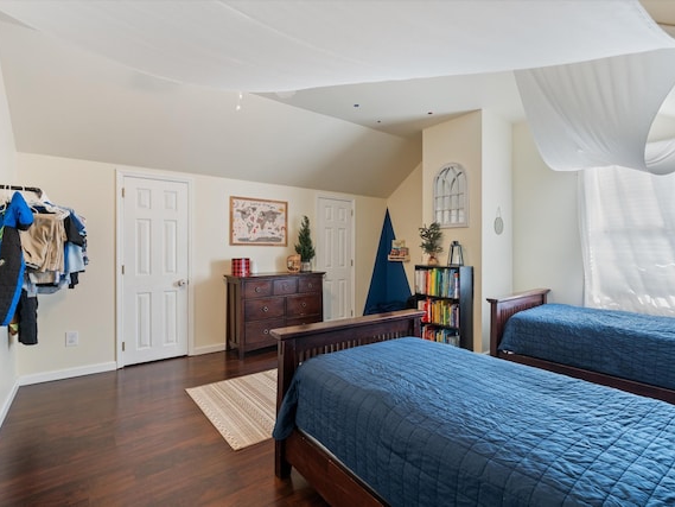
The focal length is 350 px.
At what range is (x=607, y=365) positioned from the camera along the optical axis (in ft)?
8.66

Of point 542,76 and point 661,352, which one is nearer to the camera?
point 542,76

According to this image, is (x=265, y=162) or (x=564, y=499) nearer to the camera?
(x=564, y=499)

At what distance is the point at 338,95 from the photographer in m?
3.54

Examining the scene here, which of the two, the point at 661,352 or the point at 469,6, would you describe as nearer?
the point at 469,6

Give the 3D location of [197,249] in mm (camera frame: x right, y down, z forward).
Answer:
(-1681, -43, 4335)

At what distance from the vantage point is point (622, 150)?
2.02m

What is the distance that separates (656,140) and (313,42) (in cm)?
393

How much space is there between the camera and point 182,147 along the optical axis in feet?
12.9

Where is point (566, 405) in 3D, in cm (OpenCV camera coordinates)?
(91, 60, 135)

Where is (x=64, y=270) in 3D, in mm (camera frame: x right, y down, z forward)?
(-2105, 129, 2826)

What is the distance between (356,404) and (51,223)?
2.65 m

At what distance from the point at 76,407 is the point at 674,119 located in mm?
5831

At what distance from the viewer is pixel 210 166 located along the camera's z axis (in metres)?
4.29

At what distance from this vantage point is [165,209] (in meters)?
4.13

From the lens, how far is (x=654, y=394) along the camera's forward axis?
2399 mm

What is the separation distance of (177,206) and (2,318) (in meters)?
2.19

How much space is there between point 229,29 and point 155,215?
357 cm

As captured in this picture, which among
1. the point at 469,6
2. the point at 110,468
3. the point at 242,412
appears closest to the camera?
the point at 469,6

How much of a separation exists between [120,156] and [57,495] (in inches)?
120

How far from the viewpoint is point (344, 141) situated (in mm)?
4637

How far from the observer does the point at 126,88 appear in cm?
324

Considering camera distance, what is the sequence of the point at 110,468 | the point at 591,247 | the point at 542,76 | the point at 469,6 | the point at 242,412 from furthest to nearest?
the point at 591,247
the point at 242,412
the point at 110,468
the point at 542,76
the point at 469,6
